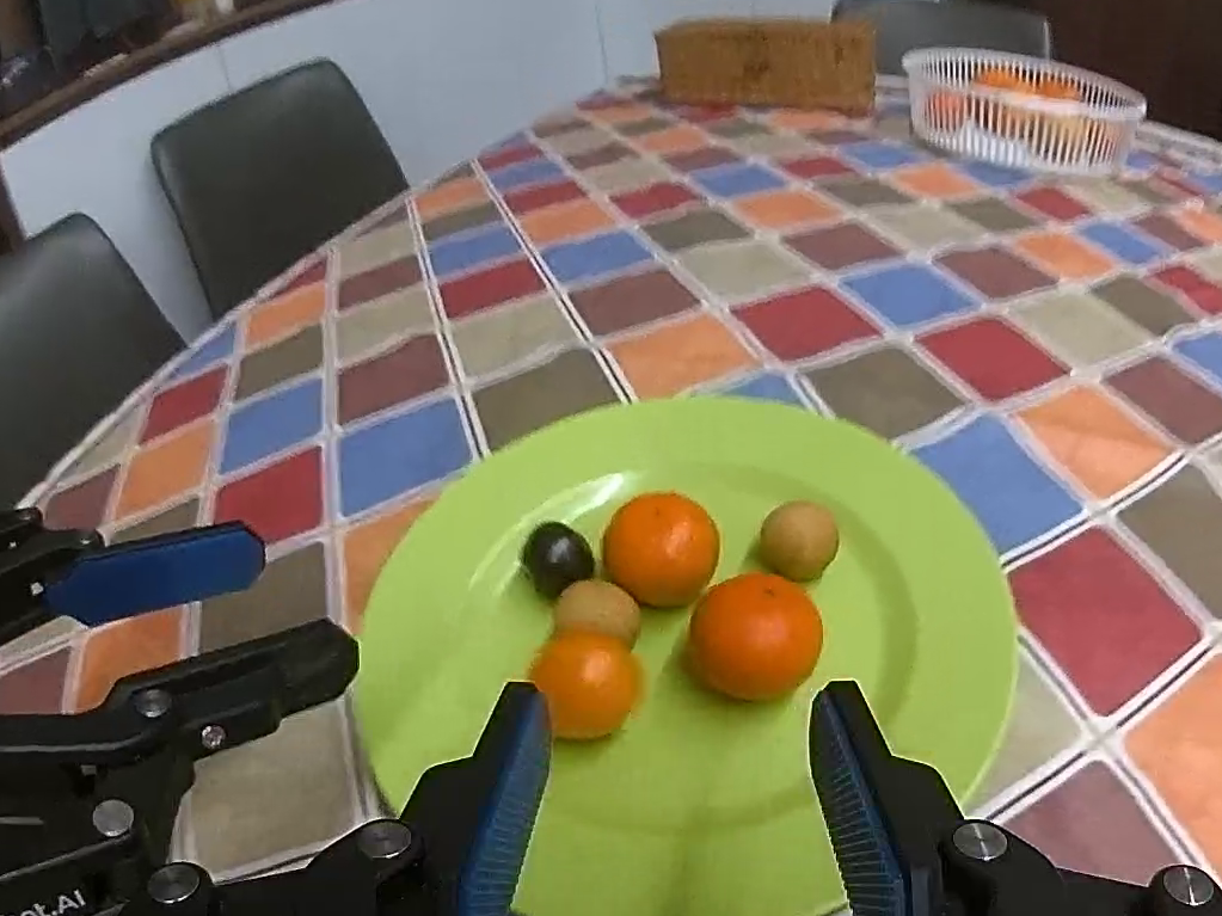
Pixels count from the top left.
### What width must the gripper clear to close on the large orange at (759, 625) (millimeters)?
Around 39 mm across.

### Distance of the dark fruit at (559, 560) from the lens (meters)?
The depth is 0.25 m.

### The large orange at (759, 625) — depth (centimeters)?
The large orange at (759, 625) sits about 21 cm away.

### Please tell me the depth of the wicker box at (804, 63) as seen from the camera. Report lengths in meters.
0.71 m or so.

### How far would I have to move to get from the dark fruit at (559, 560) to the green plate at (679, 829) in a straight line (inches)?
That's roughly 4 in.

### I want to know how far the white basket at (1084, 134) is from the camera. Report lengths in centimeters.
56 cm.

